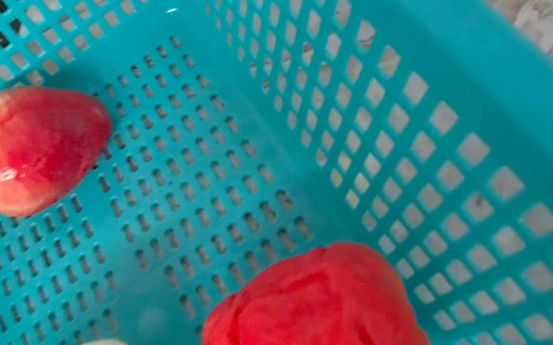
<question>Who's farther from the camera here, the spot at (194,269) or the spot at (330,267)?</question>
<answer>the spot at (194,269)</answer>
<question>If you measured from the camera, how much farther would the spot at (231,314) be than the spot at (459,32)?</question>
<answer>3.0 cm</answer>
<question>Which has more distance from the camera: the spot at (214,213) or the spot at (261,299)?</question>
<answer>the spot at (214,213)</answer>
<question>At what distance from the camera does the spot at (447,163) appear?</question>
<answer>14.6 cm</answer>
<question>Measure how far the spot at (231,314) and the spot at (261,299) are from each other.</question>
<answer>1.2 cm</answer>
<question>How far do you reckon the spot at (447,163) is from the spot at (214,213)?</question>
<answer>10.8 cm</answer>
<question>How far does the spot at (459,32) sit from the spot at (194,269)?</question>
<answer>14.0 cm</answer>
